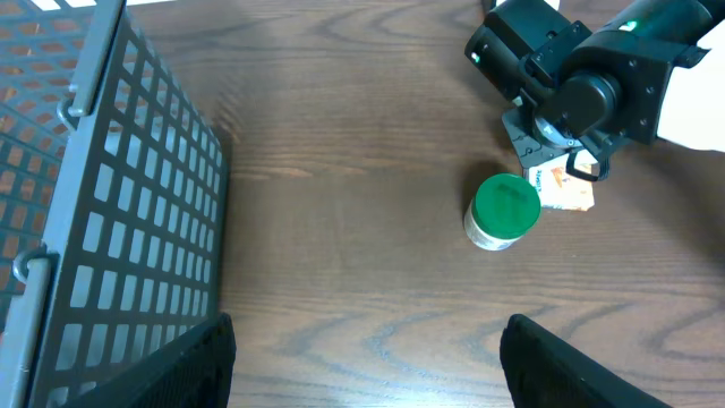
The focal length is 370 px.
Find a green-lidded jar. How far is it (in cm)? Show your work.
Position in the image: (504, 209)
Edges: (478, 189), (523, 235)
Apparent size = √((523 − 478)² + (235 − 189)²) = 64 px
True size ≈ 6.3 cm
Depth = focal length × true size ÷ apparent size = 370 × 6.3 ÷ 64 = 36.4 cm
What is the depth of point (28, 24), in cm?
33.0
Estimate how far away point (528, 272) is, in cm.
43.3
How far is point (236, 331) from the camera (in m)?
0.44
